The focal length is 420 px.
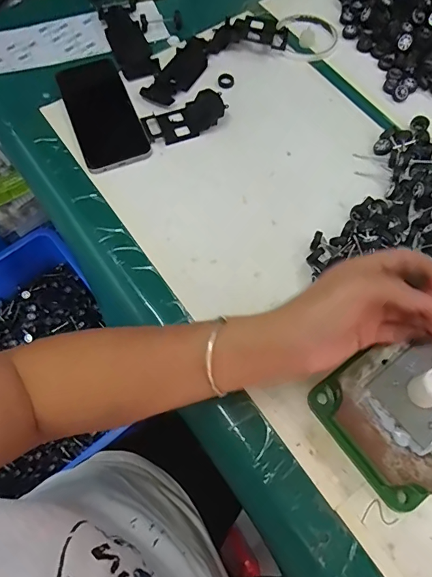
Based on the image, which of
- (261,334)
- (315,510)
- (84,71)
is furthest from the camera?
(84,71)

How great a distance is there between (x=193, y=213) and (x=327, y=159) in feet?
0.55

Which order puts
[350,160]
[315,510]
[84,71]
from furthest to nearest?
[84,71] → [350,160] → [315,510]

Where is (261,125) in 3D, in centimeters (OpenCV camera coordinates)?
(5.4, -19.3, 50.3)

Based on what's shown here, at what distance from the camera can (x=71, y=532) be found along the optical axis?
0.24 metres

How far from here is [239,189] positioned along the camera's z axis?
466 millimetres

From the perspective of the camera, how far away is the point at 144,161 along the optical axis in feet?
1.56

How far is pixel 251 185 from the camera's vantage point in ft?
1.54

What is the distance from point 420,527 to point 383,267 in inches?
8.28

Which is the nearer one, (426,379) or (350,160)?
(426,379)

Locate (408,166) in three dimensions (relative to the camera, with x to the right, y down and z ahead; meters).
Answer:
(0.211, -0.134, 0.464)

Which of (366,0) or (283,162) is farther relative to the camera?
(366,0)

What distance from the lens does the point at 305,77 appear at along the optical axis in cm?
53.7

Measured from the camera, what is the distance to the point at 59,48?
0.56 meters

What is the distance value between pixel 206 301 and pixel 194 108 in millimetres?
247

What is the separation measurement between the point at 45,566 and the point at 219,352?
157mm

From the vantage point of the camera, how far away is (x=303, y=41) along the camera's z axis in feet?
1.81

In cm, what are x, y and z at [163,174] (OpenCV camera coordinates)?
(-5.9, -12.7, 47.2)

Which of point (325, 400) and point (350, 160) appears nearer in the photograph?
point (325, 400)

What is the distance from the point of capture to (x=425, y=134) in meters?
0.48

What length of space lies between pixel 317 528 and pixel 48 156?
456 mm

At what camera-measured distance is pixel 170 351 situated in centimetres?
31.5

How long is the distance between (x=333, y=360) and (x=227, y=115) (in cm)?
32.2
